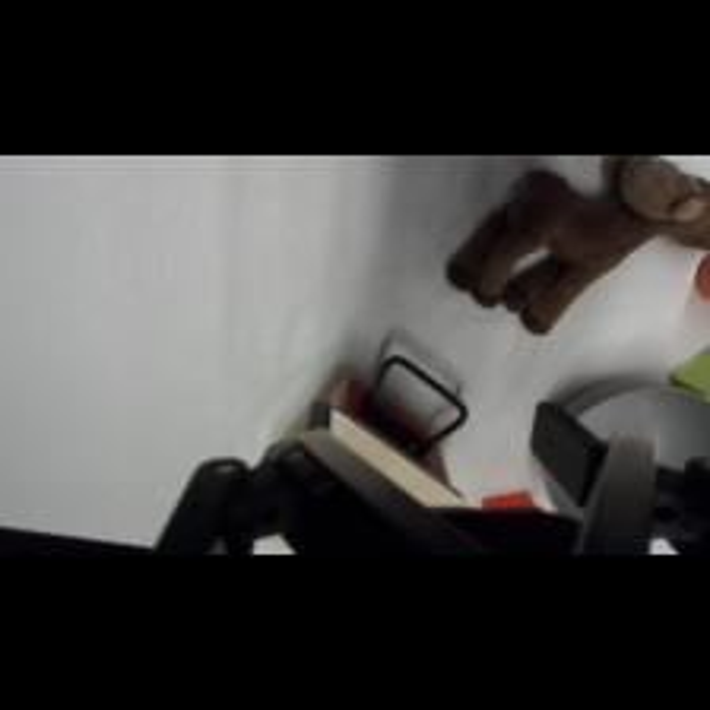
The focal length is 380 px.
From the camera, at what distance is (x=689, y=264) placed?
0.377m

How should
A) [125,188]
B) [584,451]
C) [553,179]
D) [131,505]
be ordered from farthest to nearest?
[131,505], [125,188], [553,179], [584,451]

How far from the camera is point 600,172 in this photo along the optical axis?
0.357 metres

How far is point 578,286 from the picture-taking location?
1.192ft

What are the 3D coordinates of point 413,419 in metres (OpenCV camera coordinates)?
(0.066, 0.069, 0.441)

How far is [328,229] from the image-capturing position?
1.279ft

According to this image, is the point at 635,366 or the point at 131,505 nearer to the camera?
the point at 635,366

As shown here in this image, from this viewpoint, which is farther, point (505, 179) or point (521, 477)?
point (521, 477)

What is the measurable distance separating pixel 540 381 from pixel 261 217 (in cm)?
34.8

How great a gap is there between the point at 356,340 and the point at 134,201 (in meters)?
0.269

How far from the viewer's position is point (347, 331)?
1.387ft

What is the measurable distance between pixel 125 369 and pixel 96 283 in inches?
3.98

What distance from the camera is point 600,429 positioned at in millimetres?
432

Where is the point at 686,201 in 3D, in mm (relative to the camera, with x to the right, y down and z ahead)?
(251, -121, 292)

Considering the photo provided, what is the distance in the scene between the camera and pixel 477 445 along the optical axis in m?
0.458

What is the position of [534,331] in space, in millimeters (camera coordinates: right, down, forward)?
(181, -29, 390)

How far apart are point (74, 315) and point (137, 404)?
0.122 metres

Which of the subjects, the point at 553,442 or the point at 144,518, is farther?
the point at 144,518

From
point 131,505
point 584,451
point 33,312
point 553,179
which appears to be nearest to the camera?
point 584,451

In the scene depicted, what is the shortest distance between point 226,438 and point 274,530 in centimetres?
40.1

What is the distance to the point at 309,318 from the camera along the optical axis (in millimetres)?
421

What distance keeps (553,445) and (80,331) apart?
0.497 meters

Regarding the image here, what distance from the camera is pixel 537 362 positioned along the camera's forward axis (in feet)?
1.379
